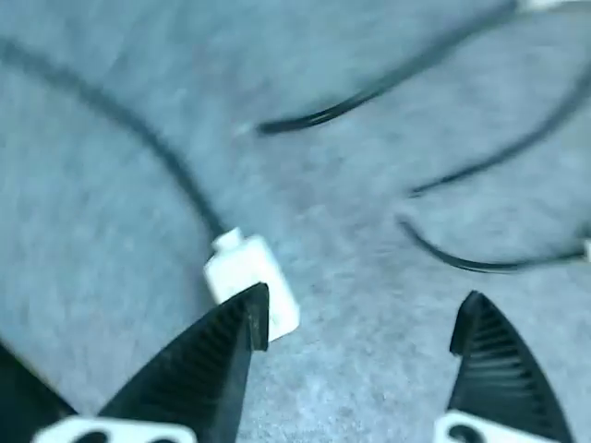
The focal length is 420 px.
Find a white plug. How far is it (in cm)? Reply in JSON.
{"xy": [243, 262], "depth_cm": 19.3}
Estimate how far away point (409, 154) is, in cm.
19.8
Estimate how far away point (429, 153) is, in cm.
19.8
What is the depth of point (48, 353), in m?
0.22
